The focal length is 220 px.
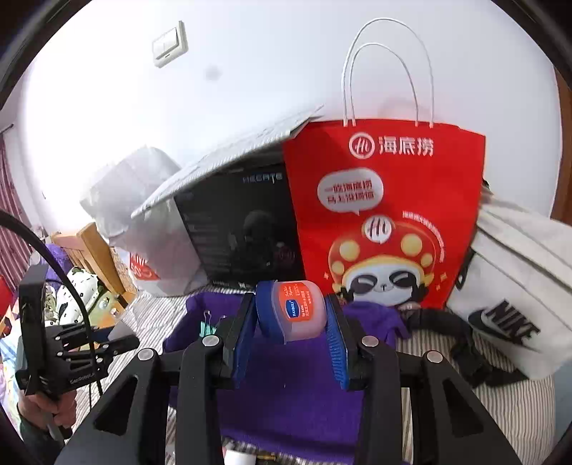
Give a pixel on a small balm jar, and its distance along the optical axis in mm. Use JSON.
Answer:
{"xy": [297, 311], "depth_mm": 105}

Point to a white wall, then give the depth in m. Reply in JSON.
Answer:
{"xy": [250, 71], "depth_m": 0.270}

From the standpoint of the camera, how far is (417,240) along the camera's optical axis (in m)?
0.23

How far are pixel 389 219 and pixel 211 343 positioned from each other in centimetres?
22.5

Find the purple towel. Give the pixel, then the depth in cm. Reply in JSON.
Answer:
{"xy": [286, 386], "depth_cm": 24.7}

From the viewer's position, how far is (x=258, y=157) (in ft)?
0.86

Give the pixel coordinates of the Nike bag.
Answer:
(515,293)

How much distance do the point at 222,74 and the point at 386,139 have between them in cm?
29.7

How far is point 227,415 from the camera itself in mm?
217

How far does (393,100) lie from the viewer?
0.761ft

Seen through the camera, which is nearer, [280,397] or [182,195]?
[280,397]

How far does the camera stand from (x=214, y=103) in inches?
12.48

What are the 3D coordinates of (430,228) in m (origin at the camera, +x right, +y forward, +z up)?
(0.164, 0.221, 0.017)

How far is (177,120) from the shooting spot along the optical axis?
35.5 cm

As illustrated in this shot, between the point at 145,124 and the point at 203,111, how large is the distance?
0.19 metres

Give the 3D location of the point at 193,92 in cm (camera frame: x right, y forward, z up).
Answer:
(-18.3, 31.2, 28.3)

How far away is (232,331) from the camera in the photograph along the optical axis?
0.09 m

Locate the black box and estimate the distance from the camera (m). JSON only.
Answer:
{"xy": [243, 229], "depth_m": 0.324}

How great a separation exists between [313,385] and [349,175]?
260mm

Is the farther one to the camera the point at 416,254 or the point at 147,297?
the point at 147,297

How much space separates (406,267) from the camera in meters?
0.26
